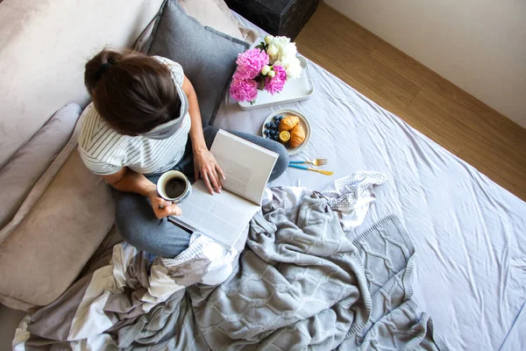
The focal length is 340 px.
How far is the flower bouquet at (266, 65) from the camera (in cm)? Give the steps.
Edge pixels: (229, 94), (296, 47)
True size ≈ 30.8 cm
Size in pixels = √((296 − 229)² + (94 − 47)²) = 82 px
Distance = focal length × true size ÷ size in pixels = 340 × 30.8 ÷ 82 = 127.7 cm
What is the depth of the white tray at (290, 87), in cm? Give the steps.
Edge pixels: (244, 109), (307, 60)
True size ≈ 34.5 cm
Size in pixels = √((307 − 244)² + (109 − 60)²) = 80 px
Distance = focal length × true size ÷ size in pixels = 340 × 34.5 ÷ 80 = 146.6 cm
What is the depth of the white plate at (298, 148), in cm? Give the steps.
Edge pixels: (267, 116), (307, 143)
True size ≈ 20.4 cm
Size in pixels = √((307 − 267)² + (143 − 116)²) = 48 px
Distance = focal length × true size ÷ size in pixels = 340 × 20.4 ÷ 48 = 144.5 cm
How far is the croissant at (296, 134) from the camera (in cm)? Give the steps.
Edge pixels: (299, 123), (295, 148)
True size ≈ 10.2 cm
Size in pixels = √((299 − 295)² + (148 − 123)²) = 25 px
Distance = focal length × true size ÷ size in pixels = 340 × 10.2 ÷ 25 = 138.7 cm
